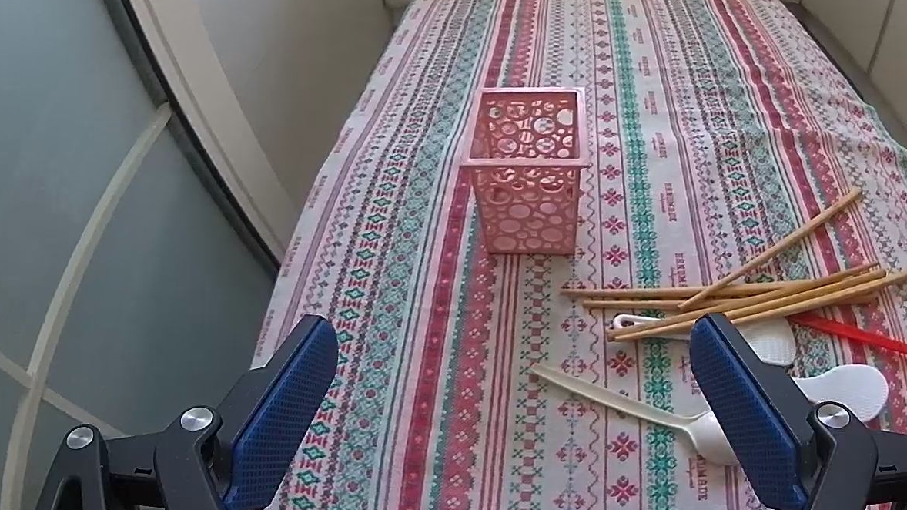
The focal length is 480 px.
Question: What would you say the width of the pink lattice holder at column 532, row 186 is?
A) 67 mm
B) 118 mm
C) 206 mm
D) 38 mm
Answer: A)

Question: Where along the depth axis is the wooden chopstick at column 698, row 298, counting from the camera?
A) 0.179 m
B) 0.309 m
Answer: B)

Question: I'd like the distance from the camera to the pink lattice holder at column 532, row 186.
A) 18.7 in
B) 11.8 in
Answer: B)

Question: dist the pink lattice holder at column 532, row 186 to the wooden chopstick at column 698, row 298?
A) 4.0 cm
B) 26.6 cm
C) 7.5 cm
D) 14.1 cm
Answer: D)

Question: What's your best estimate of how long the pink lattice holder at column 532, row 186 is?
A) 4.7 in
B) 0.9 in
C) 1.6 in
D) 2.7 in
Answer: A)

